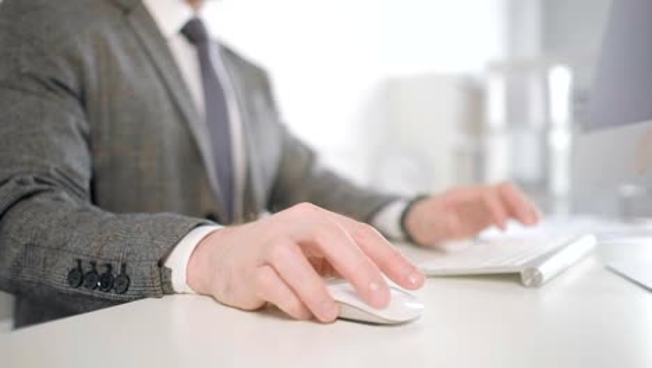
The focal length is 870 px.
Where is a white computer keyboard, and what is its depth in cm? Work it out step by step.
Pixel: (513, 257)
Edges: (418, 265), (592, 248)
Size in pixels = sqrt((592 - 418)^2 + (265 - 248)^2) = 175 px
Actual size: about 18.9 cm
Depth = focal length * actual size / size in pixels = 870 * 18.9 / 175 = 94.0 cm
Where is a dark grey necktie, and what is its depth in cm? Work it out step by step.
Pixel: (215, 112)
Edges: (197, 18), (231, 219)
Size in pixels = sqrt((231 - 197)^2 + (219 - 18)^2) = 204 px
Actual size: about 29.7 cm
Depth = focal length * actual size / size in pixels = 870 * 29.7 / 204 = 126.7 cm
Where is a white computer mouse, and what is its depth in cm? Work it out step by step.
Pixel: (371, 314)
Edges: (330, 294), (422, 312)
Size in pixels = sqrt((422 - 330)^2 + (312 - 294)^2) = 94 px
Actual size: about 7.7 cm
Depth = focal length * actual size / size in pixels = 870 * 7.7 / 94 = 71.3 cm
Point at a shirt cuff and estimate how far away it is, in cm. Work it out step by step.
Pixel: (184, 257)
Edges: (173, 289), (199, 226)
Size in pixels = sqrt((199 - 173)^2 + (289 - 226)^2) = 68 px
Actual size: about 6.3 cm
Depth = focal length * actual size / size in pixels = 870 * 6.3 / 68 = 80.6 cm
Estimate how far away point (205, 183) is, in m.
1.20
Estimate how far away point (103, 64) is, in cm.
110.3
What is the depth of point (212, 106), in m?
1.27
